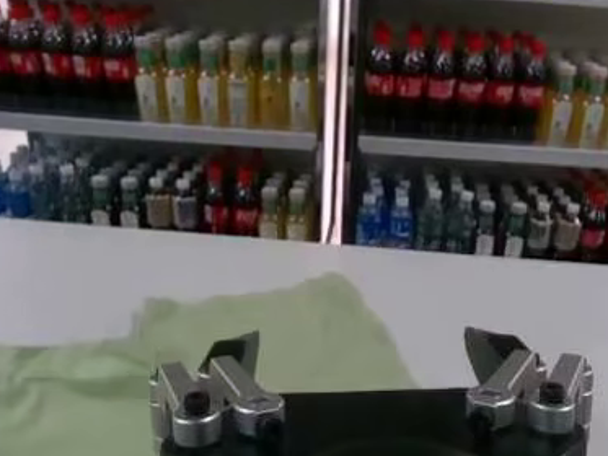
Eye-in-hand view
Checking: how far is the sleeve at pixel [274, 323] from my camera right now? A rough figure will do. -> 0.41 m.
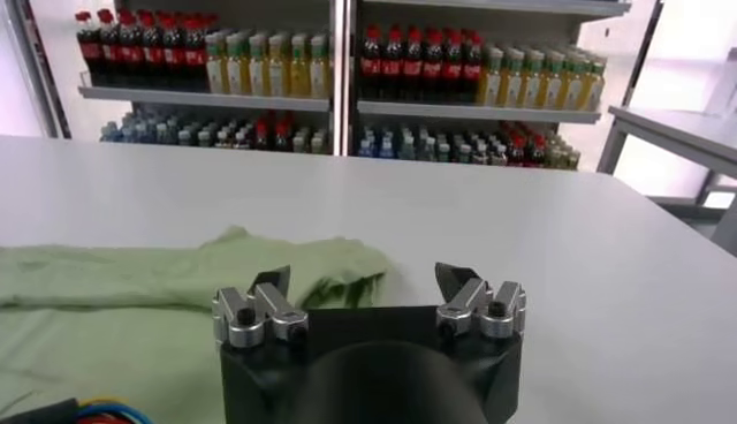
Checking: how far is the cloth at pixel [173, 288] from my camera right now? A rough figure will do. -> 0.31 m.
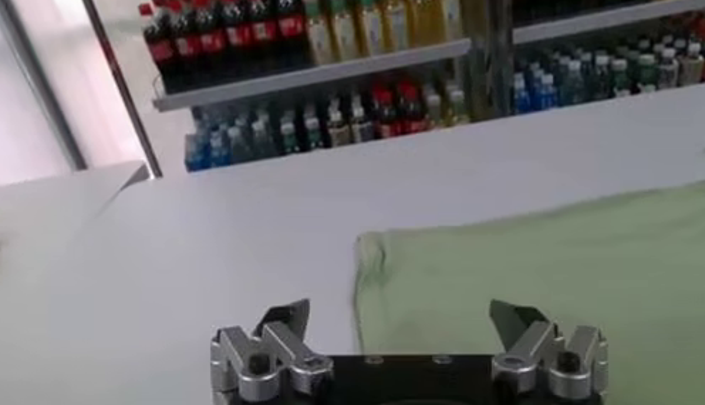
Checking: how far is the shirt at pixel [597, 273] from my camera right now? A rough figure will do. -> 0.30 m.
